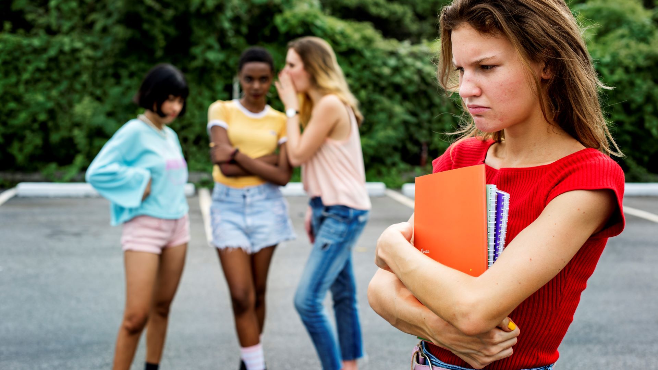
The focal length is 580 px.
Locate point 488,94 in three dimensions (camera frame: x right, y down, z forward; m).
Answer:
(0.36, -0.20, 1.30)

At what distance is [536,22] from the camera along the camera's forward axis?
4.15ft

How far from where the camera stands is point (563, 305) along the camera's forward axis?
133cm

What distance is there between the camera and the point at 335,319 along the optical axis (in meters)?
3.52

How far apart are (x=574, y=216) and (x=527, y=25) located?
425 millimetres

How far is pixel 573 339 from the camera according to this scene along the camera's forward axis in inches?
166

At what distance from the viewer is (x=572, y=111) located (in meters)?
1.32

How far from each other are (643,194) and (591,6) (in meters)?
6.27

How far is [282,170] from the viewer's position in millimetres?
3568

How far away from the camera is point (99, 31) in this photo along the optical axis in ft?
34.6

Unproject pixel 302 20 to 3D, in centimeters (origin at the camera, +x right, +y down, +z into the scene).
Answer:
(-50, -311, 1088)

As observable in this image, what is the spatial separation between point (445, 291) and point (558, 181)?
35 cm

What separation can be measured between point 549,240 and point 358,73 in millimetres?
10393

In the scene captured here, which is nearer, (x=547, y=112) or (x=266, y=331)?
(x=547, y=112)

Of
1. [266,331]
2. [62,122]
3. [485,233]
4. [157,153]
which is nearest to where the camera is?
[485,233]

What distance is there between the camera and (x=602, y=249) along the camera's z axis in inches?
53.7

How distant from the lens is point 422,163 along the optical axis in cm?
1198

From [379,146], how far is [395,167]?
62 centimetres

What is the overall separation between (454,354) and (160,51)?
1001 centimetres

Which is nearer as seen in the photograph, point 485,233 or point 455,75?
point 485,233

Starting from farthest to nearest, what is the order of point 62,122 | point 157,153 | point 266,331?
point 62,122 > point 266,331 > point 157,153

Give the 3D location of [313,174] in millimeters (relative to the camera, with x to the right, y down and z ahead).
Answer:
(-93, -62, 3424)
